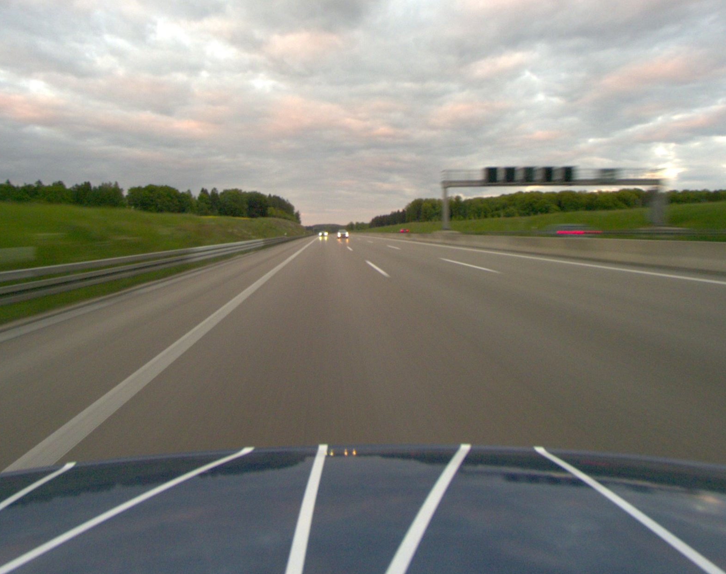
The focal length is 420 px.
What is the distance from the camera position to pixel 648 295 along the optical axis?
982 centimetres

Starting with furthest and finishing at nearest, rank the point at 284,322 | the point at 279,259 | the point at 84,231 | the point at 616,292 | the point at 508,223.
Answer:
the point at 508,223, the point at 279,259, the point at 84,231, the point at 616,292, the point at 284,322

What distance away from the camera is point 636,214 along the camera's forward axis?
49.7 meters

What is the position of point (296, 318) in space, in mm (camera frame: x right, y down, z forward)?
(-1294, 580, 7917)

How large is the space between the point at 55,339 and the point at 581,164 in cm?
4346

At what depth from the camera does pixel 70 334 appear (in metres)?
6.96

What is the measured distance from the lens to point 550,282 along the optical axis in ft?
39.2

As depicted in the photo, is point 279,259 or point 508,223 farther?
point 508,223

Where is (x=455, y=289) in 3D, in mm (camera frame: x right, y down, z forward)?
(2273, 26, 11084)

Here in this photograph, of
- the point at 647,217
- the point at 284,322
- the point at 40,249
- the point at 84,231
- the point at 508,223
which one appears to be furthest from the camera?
the point at 508,223

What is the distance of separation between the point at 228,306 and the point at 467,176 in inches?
1381

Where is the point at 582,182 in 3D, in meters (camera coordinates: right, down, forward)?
(20.45, -9.97, 41.07)

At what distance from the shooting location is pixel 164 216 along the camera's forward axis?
31.5 m

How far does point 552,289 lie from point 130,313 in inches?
386

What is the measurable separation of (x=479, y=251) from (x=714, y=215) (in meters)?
28.2

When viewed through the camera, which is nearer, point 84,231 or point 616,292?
point 616,292

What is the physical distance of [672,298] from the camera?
937 centimetres

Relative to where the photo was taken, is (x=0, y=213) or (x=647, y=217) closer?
(x=0, y=213)

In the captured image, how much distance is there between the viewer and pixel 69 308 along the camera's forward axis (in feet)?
29.2

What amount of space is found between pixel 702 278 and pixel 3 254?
1941 centimetres

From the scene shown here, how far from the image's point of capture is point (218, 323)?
770 cm

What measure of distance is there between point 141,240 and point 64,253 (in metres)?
6.40

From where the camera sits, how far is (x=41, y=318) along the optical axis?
7.91m
